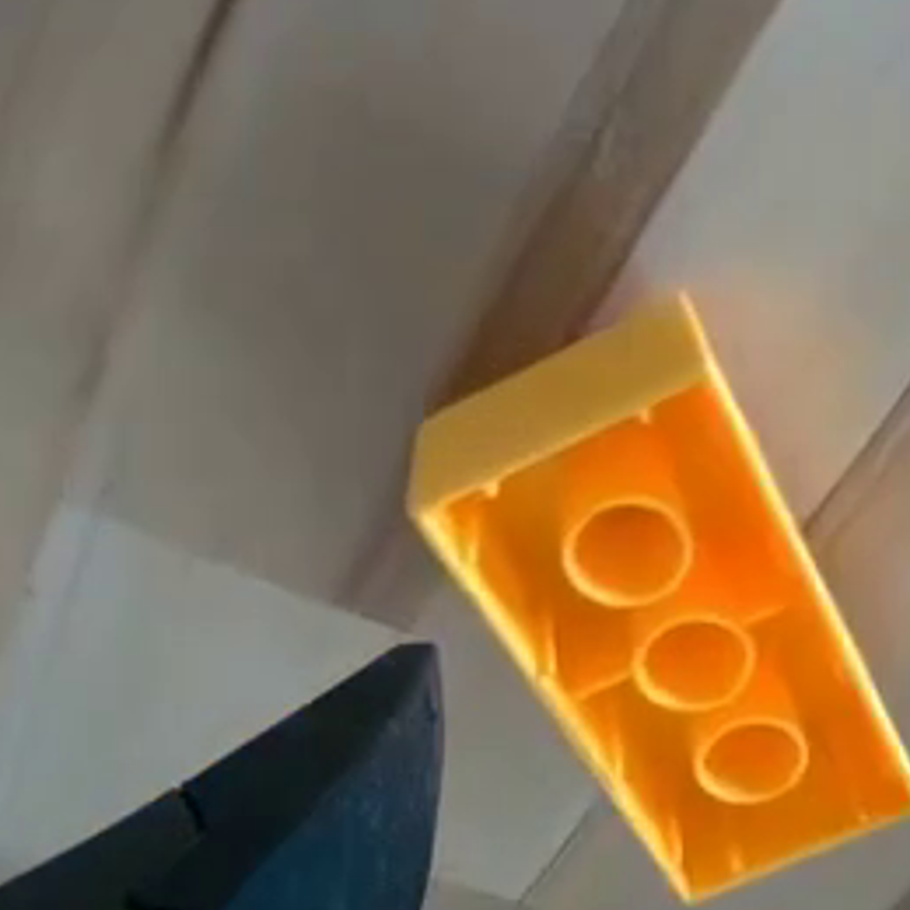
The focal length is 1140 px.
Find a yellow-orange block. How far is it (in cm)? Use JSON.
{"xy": [680, 600], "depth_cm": 11.8}
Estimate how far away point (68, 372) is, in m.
0.122
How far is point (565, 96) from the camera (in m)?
0.111
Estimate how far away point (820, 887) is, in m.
0.170
